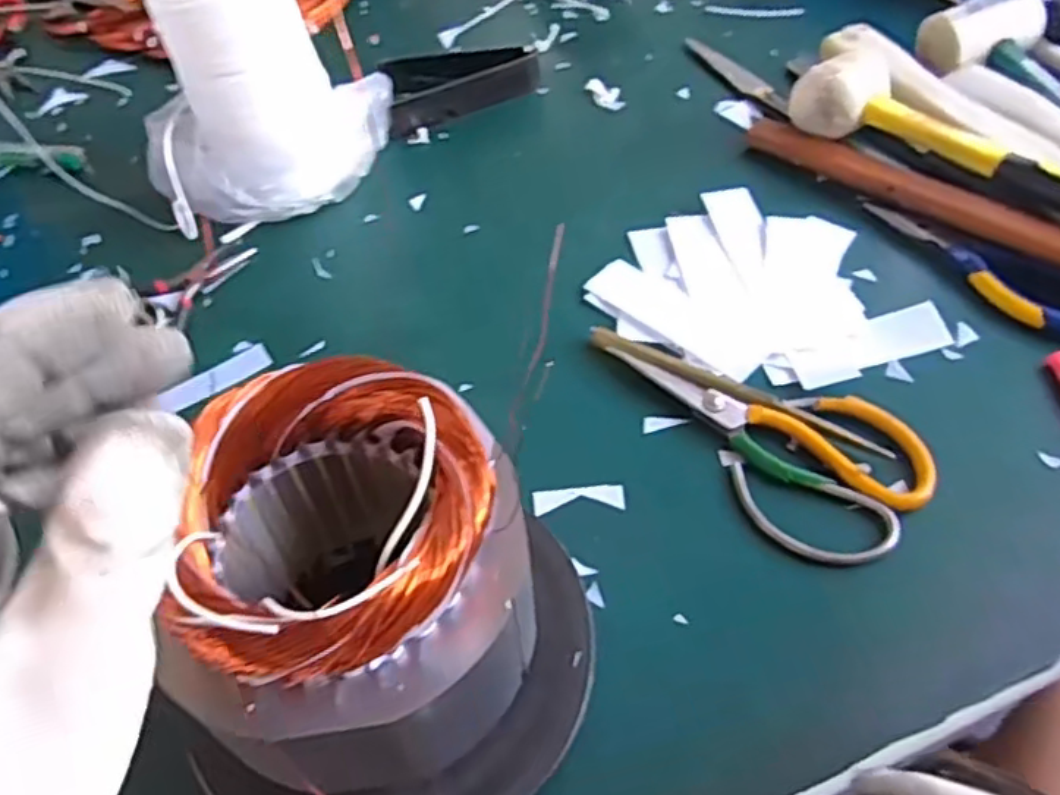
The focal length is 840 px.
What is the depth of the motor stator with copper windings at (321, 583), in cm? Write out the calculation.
Edges: (345, 357), (345, 794)
True span ≈ 17.4 cm
Apparent span = 794 - 357 = 437 px
Depth = focal length * true span / apparent span = 840 * 17.4 / 437 = 33.4 cm
